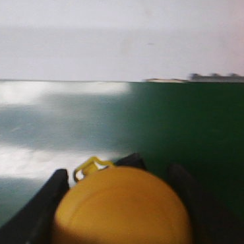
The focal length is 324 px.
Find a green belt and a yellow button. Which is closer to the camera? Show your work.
Green belt: at (105, 124), depth ≈ 23.6 cm
Yellow button: at (120, 223), depth ≈ 8.1 cm
Compare the depths: 8.1 < 23.6
Closer: yellow button
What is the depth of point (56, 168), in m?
0.232
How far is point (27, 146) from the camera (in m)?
0.236
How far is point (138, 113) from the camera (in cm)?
23.7
